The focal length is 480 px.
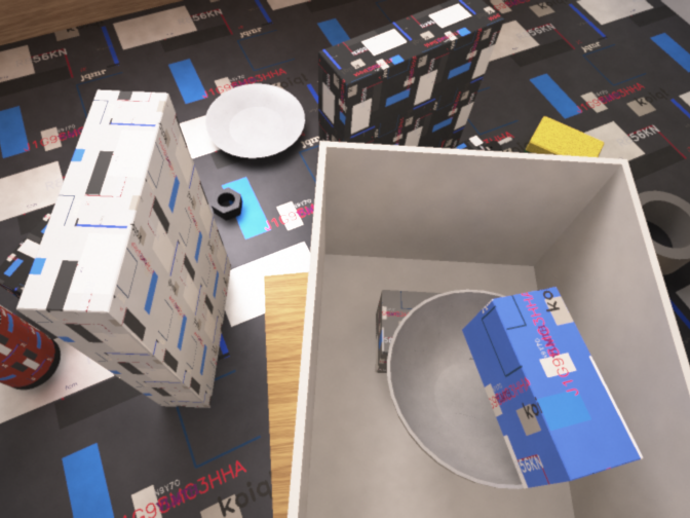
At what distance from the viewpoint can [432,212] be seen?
55.0 cm

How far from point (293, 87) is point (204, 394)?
522 millimetres

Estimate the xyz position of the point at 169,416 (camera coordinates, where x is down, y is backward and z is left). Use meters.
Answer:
(0.181, -0.547, 0.202)

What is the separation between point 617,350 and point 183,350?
409mm

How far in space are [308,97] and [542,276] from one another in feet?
1.525

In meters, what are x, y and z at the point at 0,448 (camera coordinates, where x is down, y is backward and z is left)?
(0.209, -0.523, 0.381)

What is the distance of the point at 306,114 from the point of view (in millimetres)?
775

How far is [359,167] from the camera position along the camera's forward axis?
1.587 feet

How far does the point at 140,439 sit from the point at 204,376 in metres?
0.106

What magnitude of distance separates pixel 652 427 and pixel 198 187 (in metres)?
0.459

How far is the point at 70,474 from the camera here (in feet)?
1.689

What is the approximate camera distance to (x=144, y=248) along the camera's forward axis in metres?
0.340

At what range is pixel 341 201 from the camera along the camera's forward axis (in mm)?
539

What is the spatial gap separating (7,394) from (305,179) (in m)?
0.463

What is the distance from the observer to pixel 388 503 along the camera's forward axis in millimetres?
512

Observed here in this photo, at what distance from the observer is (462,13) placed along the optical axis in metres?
0.509

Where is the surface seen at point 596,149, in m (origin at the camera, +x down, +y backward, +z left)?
(-0.167, -0.730, -0.382)

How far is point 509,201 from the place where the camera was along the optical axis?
0.526 meters
